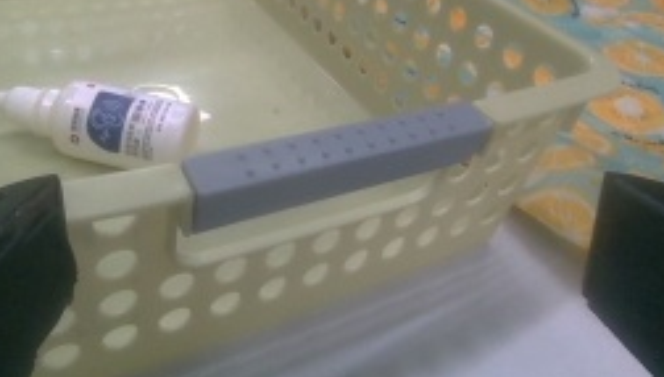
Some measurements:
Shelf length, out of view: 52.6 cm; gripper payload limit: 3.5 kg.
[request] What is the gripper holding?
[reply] Nothing; its jaws are open
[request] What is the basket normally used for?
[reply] Storing or carrying things
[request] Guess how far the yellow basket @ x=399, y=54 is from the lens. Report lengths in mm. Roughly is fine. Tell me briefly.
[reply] 263 millimetres or so.
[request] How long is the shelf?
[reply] 52.6 cm
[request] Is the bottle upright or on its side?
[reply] The bottle is lying on its side.
